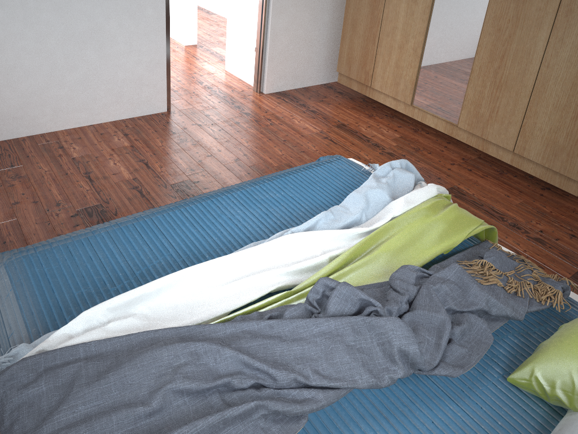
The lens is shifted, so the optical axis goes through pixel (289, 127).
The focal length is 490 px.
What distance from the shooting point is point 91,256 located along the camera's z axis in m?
1.88

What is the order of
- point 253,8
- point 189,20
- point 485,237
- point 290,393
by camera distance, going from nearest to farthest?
point 290,393 → point 485,237 → point 253,8 → point 189,20

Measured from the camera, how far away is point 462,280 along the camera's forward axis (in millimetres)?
1753

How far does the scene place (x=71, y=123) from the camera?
11.4ft

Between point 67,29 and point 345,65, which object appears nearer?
point 67,29

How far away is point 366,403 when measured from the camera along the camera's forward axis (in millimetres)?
1423

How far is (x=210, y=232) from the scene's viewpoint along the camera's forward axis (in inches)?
81.6

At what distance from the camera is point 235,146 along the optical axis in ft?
11.4

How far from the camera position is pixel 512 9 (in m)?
3.09

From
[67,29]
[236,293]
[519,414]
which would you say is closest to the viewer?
[519,414]

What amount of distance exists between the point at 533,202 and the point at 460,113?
774mm

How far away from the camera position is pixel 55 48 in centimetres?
322

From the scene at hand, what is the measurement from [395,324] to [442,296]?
0.35 metres

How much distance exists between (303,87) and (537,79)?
2.16m

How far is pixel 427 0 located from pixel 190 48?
113 inches

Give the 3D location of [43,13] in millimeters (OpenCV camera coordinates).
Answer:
(-1541, -713, 3094)

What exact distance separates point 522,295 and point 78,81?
2946mm

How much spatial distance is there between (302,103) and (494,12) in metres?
1.75

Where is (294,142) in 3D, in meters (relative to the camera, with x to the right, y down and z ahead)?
(0.04, 0.11, 3.61)

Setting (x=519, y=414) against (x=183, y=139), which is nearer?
(x=519, y=414)

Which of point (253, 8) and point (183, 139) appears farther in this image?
point (253, 8)

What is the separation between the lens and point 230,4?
4.65 m

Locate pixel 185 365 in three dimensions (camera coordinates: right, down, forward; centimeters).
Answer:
(-27, 63, 131)
